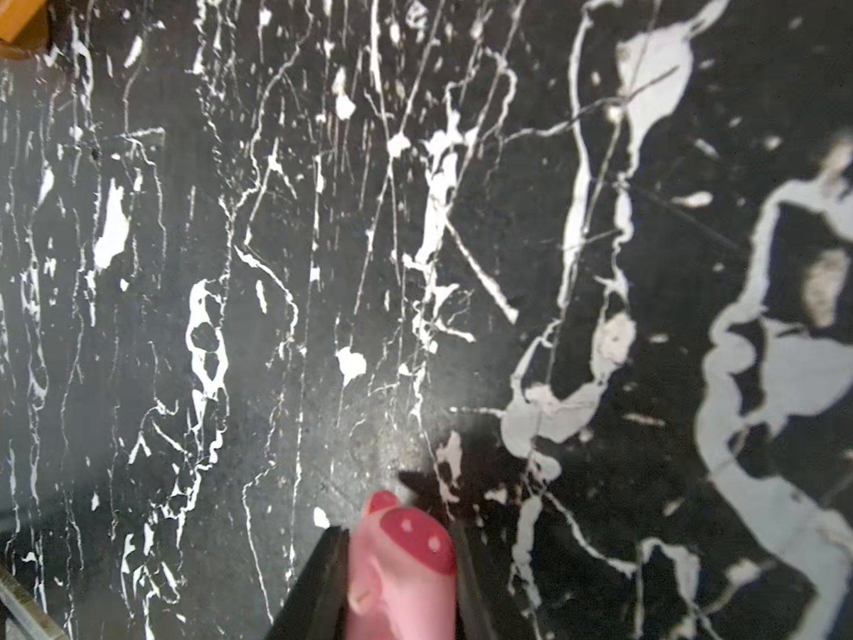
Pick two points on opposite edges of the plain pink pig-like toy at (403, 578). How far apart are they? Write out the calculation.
Actual span ~ 2.1 cm
Endpoints: (348, 578), (455, 578)
Apparent span = 455 - 348 = 107 px
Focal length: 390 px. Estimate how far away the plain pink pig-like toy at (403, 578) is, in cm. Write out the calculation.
Depth = focal length * actual span / apparent span = 390 * 2.1 / 107 = 7.7 cm
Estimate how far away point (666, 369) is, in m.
0.08
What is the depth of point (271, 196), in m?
0.14
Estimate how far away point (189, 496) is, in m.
0.17
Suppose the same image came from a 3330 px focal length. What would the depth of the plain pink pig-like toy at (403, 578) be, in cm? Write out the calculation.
Depth = focal length * actual span / apparent span = 3330 * 2.1 / 107 = 65.4 cm
